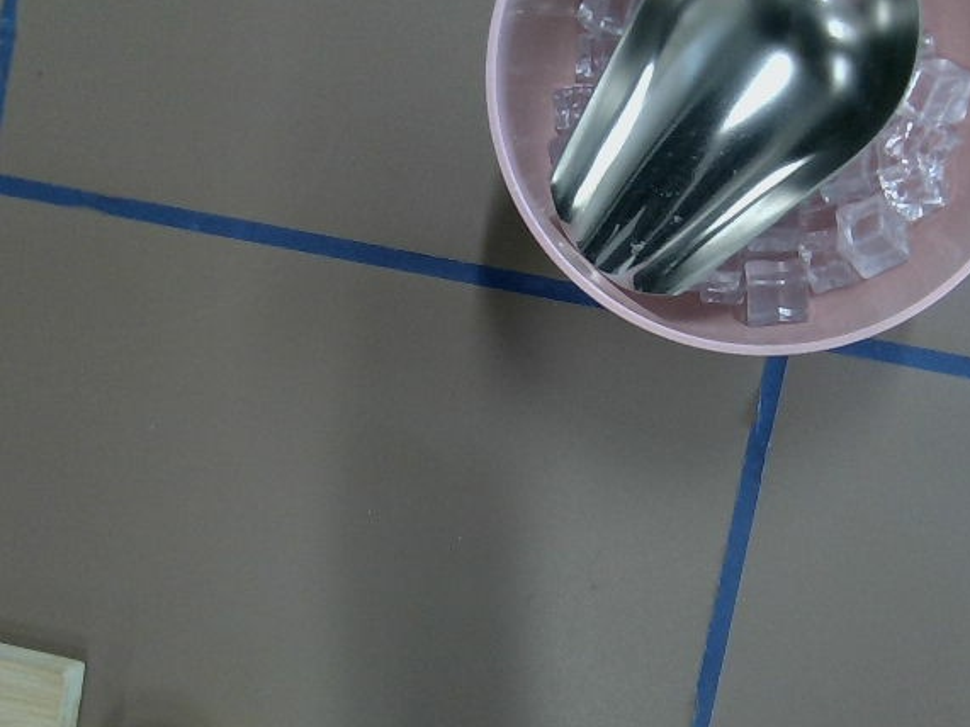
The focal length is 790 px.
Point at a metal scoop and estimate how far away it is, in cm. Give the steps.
Location: (734, 99)
Endpoints: (614, 58), (832, 172)
Size in the image = √((832 - 614)² + (172 - 58)²) = 246 px
Actual size ≈ 9.2 cm
Depth = focal length · actual size / size in the image = 790 · 9.2 / 246 = 29.5 cm
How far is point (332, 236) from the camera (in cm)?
38.6
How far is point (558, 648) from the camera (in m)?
0.39
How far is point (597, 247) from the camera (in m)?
0.32
